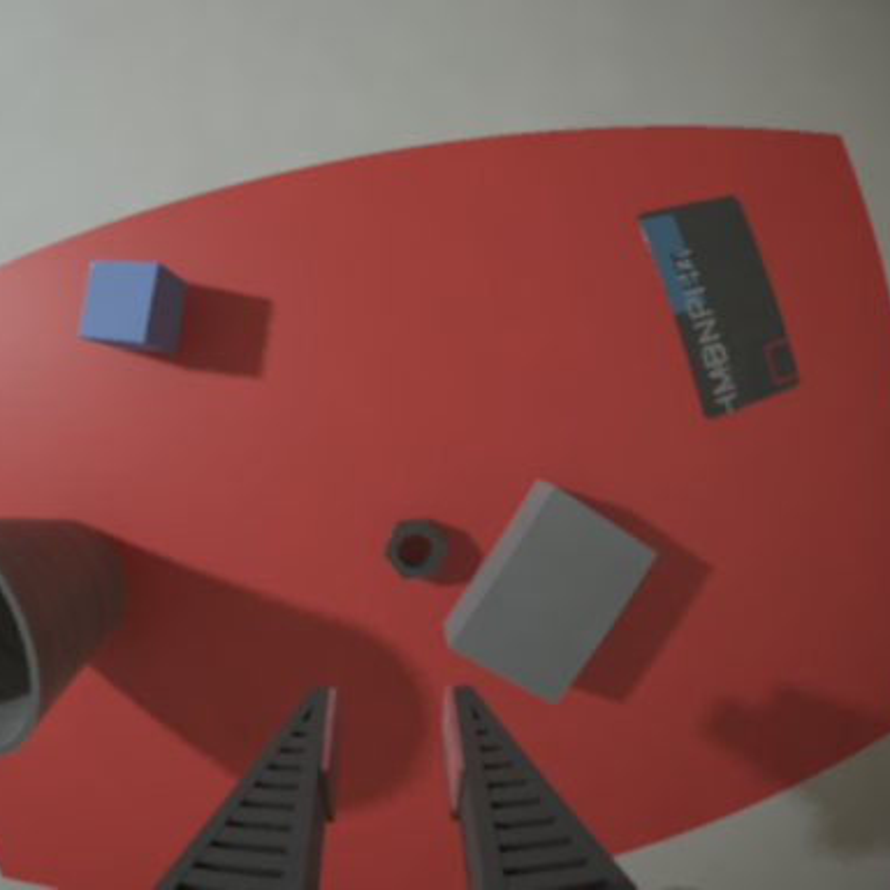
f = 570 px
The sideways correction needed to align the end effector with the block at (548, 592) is 5.2 cm to the right.
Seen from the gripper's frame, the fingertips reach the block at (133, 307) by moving 8.7 cm to the left, 8.3 cm up and 9.0 cm forward.
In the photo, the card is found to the right of the gripper.
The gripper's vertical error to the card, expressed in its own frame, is 8.7 cm up.
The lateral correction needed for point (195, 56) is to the left.
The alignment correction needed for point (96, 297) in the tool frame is 10.2 cm to the left and 8.7 cm up.
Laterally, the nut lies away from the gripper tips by 0.9 cm to the right.
